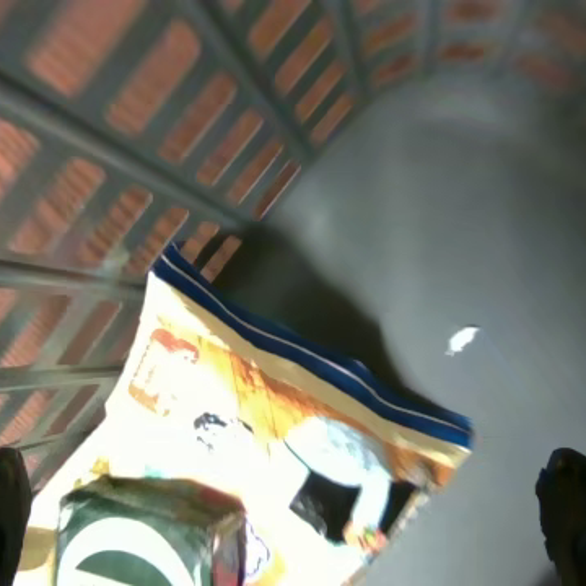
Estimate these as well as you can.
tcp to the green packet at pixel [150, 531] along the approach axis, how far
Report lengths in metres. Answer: 0.049 m
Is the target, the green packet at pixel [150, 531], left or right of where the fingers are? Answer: left
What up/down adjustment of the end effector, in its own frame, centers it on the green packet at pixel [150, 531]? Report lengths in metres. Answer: 0.073 m down
